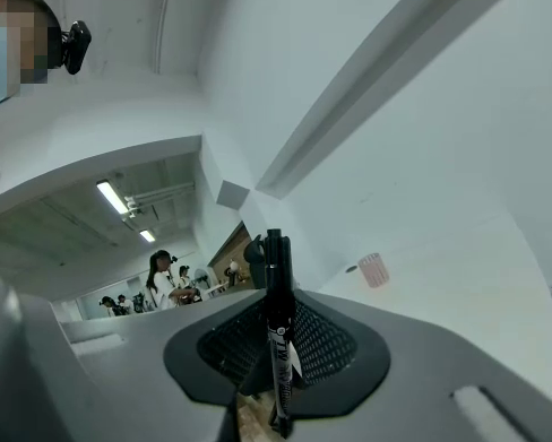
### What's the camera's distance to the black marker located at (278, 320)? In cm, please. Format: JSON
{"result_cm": 10.0}

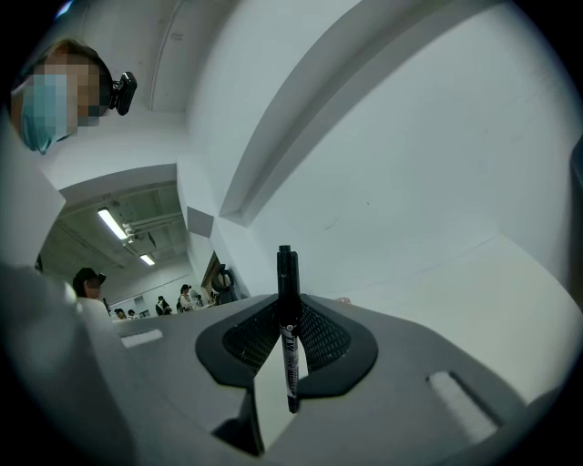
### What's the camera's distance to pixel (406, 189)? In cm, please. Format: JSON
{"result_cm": 32.3}

